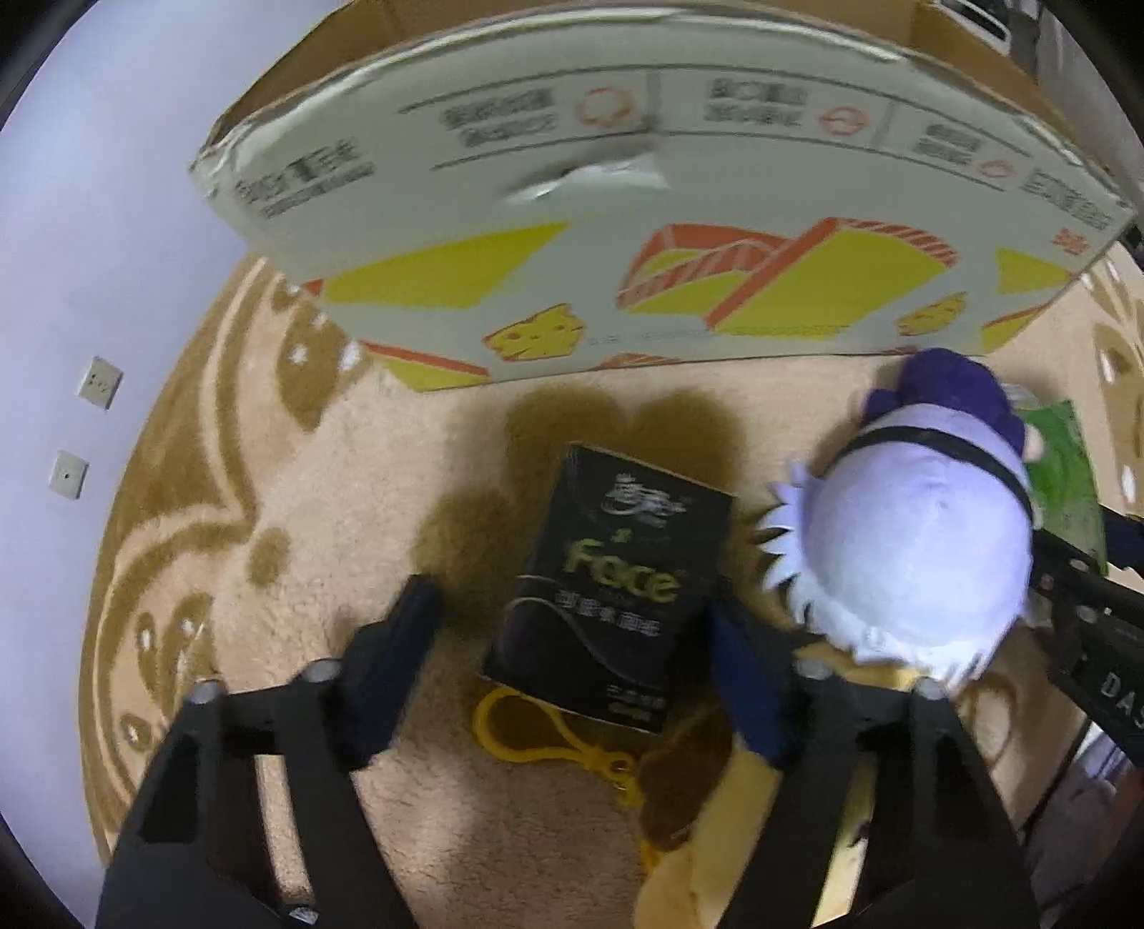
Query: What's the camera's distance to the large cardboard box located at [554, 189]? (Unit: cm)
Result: It's 6.5cm away.
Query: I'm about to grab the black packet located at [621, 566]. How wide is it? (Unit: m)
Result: About 0.043m across.
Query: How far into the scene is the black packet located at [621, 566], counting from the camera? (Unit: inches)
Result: Somewhere near 4.0in.
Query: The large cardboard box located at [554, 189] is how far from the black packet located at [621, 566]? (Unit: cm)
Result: Around 8.1cm, point to point.
